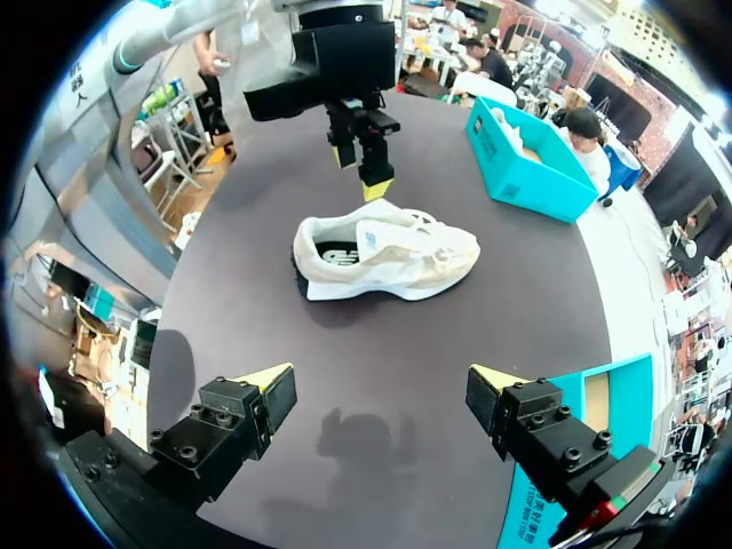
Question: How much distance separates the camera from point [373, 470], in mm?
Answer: approximately 257 mm

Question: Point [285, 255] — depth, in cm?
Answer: approximately 38.2 cm

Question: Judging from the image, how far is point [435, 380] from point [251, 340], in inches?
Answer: approximately 11.0 in

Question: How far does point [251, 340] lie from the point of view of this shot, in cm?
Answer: approximately 31.6 cm

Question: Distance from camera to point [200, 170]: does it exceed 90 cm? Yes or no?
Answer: yes

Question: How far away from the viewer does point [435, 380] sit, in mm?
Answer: approximately 323 mm

